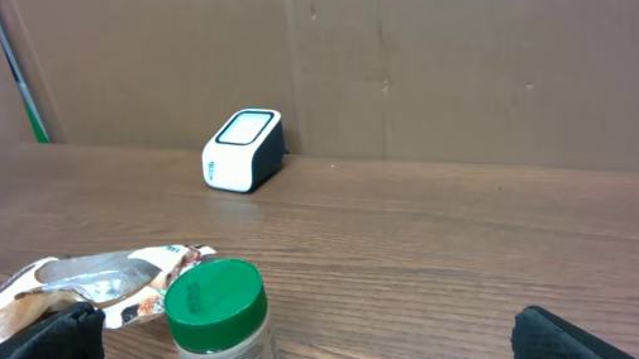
range to the green-lidded jar from gripper tips	0.19 m
